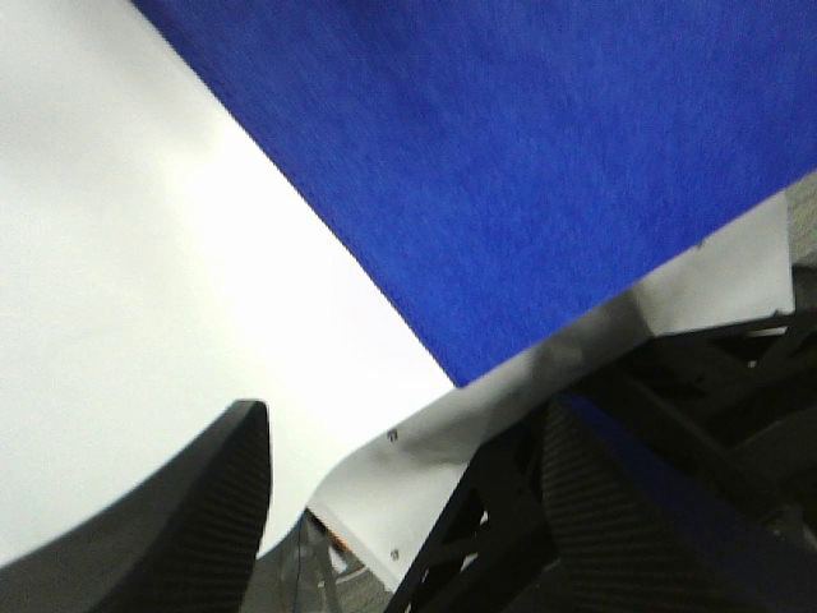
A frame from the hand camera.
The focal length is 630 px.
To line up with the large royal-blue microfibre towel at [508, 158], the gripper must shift right.
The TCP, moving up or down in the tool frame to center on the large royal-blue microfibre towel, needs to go 4 centimeters up.
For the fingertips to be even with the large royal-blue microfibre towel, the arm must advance 11 centimeters.
